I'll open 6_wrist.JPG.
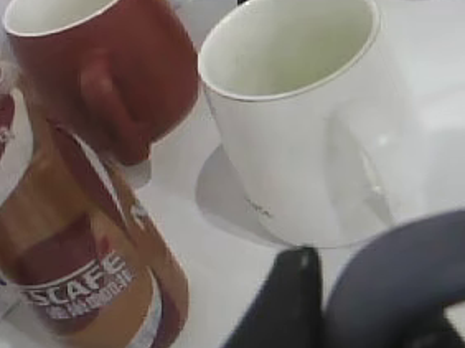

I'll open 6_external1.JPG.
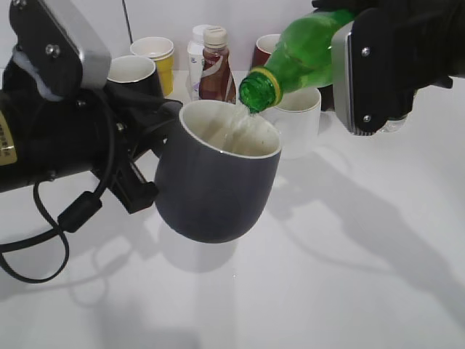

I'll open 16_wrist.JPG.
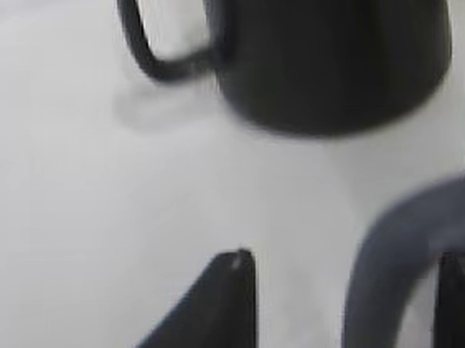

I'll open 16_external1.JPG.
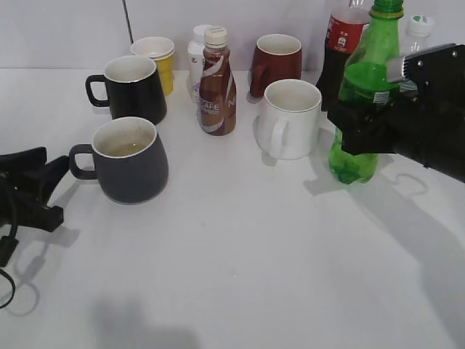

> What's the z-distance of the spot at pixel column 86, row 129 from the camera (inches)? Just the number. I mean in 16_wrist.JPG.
12
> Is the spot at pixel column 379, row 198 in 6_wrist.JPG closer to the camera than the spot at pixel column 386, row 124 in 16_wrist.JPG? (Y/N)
N
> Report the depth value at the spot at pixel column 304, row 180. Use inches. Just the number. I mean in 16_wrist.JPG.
10
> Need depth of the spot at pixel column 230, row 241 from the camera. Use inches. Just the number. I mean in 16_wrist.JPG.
10
